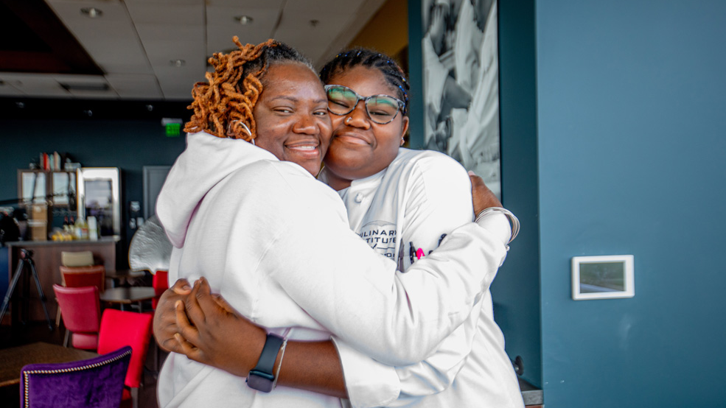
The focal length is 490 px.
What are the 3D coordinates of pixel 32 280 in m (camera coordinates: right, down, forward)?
(-5.01, 1.17, 7.41)

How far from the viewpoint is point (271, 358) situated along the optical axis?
841 mm

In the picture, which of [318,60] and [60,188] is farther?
[60,188]

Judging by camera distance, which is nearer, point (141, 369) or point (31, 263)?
point (141, 369)

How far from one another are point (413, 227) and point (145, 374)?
15.9 feet

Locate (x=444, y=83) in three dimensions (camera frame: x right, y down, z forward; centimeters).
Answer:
(44, -64, 259)

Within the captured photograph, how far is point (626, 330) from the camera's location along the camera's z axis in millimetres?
1728

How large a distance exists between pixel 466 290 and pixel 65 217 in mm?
10544

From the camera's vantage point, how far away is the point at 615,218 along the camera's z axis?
1736mm

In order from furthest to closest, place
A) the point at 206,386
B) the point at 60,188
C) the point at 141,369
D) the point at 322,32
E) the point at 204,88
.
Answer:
1. the point at 60,188
2. the point at 322,32
3. the point at 141,369
4. the point at 204,88
5. the point at 206,386

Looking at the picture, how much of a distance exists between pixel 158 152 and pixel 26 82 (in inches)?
112

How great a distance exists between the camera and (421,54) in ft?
9.80

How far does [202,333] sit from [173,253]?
314 mm

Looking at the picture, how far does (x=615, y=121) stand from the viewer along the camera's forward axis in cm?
174

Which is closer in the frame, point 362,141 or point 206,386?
point 206,386

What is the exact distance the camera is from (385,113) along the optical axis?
1.34m

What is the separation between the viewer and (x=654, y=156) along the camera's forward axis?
1759 millimetres

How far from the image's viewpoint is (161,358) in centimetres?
526

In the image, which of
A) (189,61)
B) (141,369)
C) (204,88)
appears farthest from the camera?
(189,61)

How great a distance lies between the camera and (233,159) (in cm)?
93

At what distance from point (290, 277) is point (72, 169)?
10.3 meters

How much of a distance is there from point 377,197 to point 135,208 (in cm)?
977

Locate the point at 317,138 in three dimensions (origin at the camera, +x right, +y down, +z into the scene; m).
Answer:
(-0.11, -0.15, 1.13)
